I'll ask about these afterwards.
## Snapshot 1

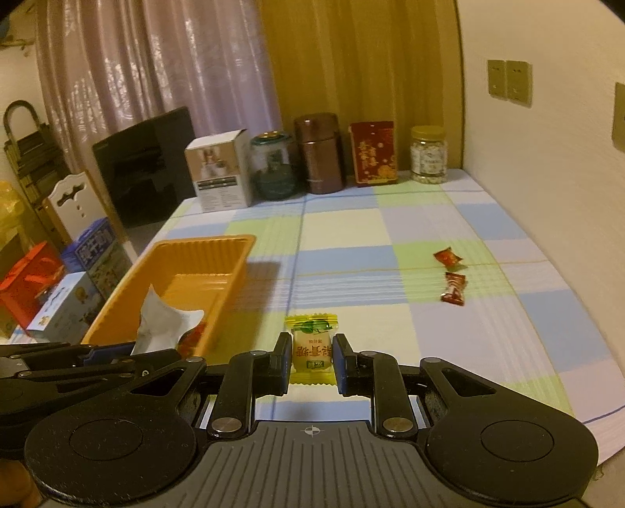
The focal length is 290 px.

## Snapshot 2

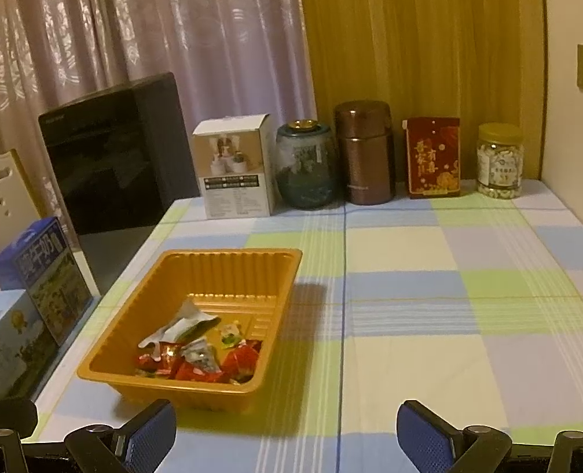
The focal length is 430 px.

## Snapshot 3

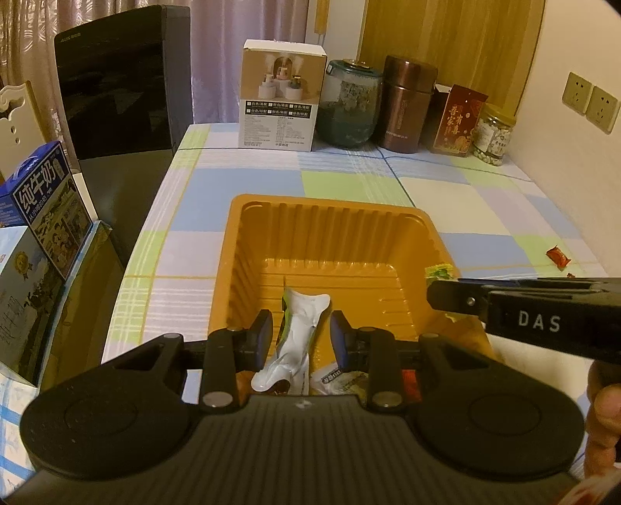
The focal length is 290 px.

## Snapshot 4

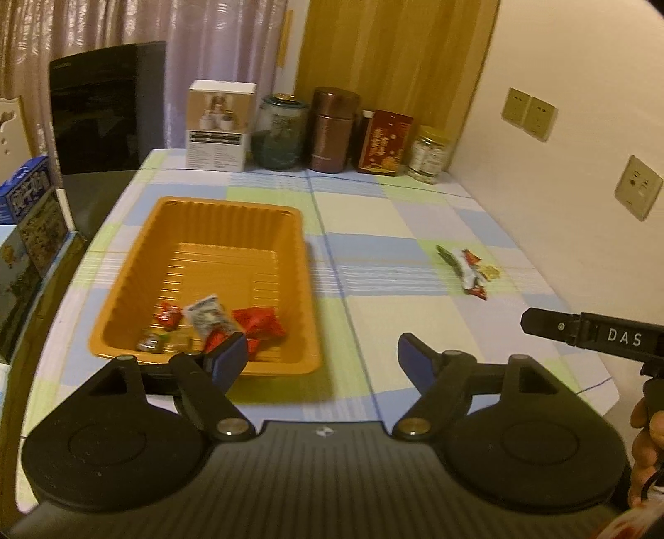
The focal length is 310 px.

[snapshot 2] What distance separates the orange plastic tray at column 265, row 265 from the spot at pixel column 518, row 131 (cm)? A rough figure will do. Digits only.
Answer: 59
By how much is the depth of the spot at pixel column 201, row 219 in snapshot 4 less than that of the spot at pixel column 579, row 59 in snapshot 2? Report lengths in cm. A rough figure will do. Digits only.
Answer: 20
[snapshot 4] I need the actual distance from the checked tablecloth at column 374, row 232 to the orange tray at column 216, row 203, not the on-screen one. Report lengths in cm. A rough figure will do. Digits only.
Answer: 28
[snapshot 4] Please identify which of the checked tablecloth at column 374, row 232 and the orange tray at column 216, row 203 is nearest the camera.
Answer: orange tray
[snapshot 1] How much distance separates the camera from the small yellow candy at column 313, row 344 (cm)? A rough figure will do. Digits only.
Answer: 14
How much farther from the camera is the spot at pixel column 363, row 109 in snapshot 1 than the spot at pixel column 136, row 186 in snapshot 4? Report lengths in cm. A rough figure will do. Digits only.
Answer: 14
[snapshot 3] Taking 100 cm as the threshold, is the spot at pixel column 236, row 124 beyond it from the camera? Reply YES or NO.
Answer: NO
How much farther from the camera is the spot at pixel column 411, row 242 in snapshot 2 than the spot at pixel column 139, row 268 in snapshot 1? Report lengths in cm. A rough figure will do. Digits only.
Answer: 26
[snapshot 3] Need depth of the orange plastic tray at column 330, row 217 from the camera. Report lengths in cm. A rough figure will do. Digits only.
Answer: 30
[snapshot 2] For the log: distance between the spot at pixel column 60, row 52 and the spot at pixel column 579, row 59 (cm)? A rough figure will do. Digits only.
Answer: 192
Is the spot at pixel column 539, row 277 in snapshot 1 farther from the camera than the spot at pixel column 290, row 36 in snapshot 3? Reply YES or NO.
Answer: NO
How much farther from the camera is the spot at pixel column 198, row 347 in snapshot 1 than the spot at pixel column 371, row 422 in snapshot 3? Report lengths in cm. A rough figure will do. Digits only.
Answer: 25
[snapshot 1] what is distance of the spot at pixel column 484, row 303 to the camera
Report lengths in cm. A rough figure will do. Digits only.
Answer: 36
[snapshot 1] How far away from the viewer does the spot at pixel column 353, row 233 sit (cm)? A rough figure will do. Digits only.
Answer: 56
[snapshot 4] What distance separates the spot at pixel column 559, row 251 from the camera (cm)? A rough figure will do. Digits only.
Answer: 52
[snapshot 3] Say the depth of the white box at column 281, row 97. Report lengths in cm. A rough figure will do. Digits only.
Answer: 43
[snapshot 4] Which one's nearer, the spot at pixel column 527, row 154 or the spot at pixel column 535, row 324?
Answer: spot at pixel column 535, row 324
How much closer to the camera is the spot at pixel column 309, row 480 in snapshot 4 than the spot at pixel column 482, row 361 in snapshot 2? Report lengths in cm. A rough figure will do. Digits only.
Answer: 41
